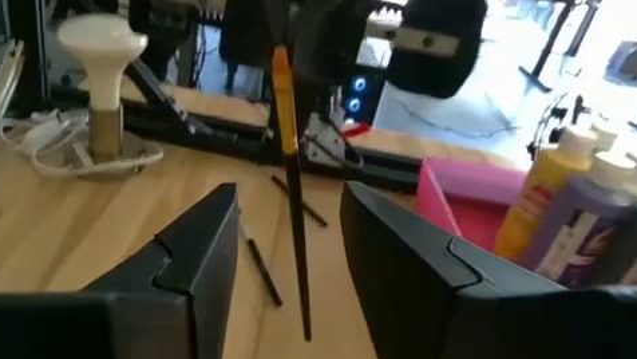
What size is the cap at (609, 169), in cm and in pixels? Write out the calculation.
Physical size ≈ 3.1 cm
Edge pixels: (601, 187), (617, 154)
Size in pixels = √((617 - 601)² + (187 - 154)²) = 37 px
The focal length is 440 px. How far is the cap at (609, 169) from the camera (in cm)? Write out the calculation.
Distance from the camera = focal length · physical size / size in pixels = 440 · 3.1 / 37 = 36.9 cm
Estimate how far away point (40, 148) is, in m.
0.521
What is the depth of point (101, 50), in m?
0.449
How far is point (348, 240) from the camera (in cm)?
9.9
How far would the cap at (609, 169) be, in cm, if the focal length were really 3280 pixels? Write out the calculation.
Distance from the camera = focal length · physical size / size in pixels = 3280 · 3.1 / 37 = 274.8 cm
